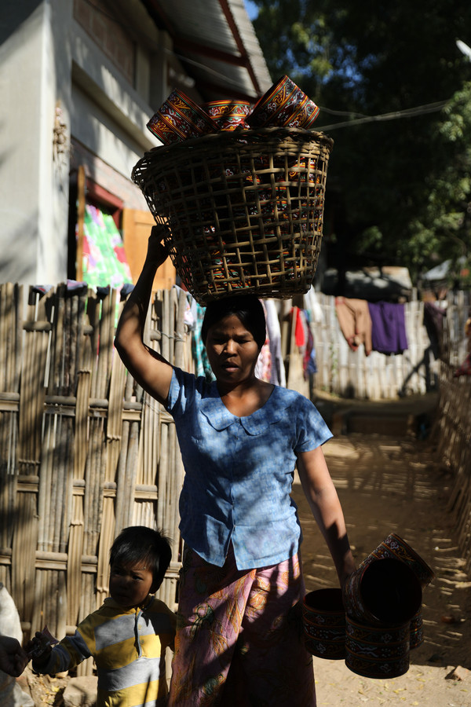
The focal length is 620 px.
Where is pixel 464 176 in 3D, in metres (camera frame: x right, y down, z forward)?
(5.89, -4.55, 16.05)

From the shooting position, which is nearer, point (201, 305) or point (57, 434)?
point (201, 305)

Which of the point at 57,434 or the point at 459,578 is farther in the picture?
the point at 459,578

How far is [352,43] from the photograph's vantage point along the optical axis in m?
17.2

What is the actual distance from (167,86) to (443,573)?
22.1 ft

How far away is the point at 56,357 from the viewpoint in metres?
3.35

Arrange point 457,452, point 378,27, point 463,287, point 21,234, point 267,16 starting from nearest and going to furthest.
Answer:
point 21,234 < point 457,452 < point 378,27 < point 267,16 < point 463,287

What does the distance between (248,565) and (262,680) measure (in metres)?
0.33

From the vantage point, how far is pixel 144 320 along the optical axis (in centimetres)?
192

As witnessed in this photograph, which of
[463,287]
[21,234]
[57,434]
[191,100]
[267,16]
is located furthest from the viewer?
[463,287]

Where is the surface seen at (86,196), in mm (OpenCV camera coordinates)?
(-1370, -1443, 5746)

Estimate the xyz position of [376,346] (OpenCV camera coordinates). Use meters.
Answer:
(2.92, -0.15, 12.91)

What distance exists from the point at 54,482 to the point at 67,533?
27 cm

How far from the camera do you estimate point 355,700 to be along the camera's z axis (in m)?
3.28

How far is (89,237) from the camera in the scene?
18.6 ft

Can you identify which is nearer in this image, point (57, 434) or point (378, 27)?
point (57, 434)

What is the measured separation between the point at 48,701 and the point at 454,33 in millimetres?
16926

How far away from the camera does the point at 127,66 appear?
6.93m

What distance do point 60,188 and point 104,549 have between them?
2797 mm

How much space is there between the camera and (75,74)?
5.21m

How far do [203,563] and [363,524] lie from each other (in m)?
4.66

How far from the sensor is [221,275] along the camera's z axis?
5.85ft

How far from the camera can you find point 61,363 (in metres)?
3.36
